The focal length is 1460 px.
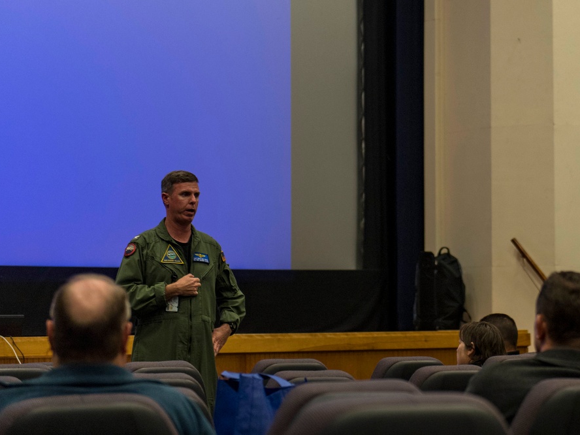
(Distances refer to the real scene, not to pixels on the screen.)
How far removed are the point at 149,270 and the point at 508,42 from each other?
529 cm

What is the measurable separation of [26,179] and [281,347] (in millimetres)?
2234

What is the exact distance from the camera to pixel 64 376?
2.60 meters

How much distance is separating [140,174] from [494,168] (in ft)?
8.68

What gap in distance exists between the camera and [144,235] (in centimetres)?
654

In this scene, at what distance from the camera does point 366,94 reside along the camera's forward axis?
11606 millimetres

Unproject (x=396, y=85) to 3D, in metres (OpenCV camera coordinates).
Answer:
(0.85, -1.05, 11.61)

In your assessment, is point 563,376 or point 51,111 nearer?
point 563,376

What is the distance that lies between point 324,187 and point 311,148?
0.33 m

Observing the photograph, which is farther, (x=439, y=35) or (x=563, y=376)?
(x=439, y=35)

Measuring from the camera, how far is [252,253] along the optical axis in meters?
10.9

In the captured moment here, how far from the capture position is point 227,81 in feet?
35.8

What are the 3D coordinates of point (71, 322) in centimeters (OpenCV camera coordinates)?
(-40, 19, 266)

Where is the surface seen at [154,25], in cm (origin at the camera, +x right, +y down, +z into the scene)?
(-98, -139, 1058)

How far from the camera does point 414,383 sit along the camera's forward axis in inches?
145

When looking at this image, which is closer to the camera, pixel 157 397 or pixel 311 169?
pixel 157 397

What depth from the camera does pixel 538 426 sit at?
104 inches

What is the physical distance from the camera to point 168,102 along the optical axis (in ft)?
34.7

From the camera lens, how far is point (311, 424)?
208 cm

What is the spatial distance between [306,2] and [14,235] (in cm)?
314

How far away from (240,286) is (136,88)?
164 centimetres

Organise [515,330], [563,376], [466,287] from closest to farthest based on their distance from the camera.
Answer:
[563,376] < [515,330] < [466,287]

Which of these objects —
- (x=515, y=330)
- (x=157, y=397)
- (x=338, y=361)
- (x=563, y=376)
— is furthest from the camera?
(x=338, y=361)
